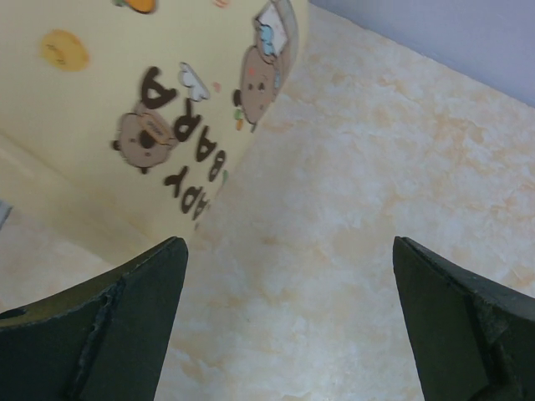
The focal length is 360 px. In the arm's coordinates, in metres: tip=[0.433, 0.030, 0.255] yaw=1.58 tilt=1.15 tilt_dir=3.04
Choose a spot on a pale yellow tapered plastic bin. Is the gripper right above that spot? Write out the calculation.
Pale yellow tapered plastic bin: pixel (101, 98)
Going straight down, the gripper lands at: (233, 279)
Error right in the image ≈ -0.083 m
Error up in the image ≈ 0.068 m
Image right, in the arm's axes = (cos(yaw), sin(yaw)) = (cos(1.58), sin(1.58)) = (-0.009, 1.000)
Image up, in the arm's axes = (-sin(yaw), cos(yaw)) = (-1.000, -0.009)
Move = error right × image right + error up × image up = -0.083 × (-0.009, 1.000) + 0.068 × (-1.000, -0.009) = (-0.067, -0.084) m
New position = tip + move = (0.433, 0.030) + (-0.067, -0.084) = (0.366, -0.054) m
Distance to move = √((-0.067)² + (-0.084)²) = 0.107 m
Lined up (within 0.02 m)? 0.107 ≥ 0.02, so no
